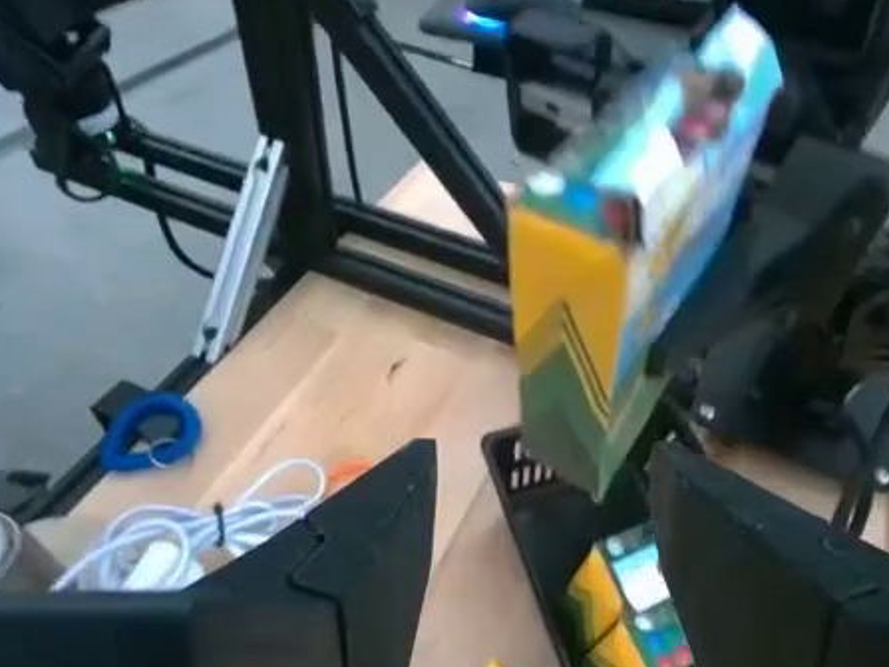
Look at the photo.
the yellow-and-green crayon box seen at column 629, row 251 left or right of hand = right
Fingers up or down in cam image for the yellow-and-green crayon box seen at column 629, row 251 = up
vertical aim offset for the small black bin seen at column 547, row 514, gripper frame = 16.0 cm down
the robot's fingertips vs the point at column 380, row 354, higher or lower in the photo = lower
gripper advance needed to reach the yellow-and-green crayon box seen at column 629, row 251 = 1.9 cm
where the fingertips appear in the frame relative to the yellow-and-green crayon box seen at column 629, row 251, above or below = below
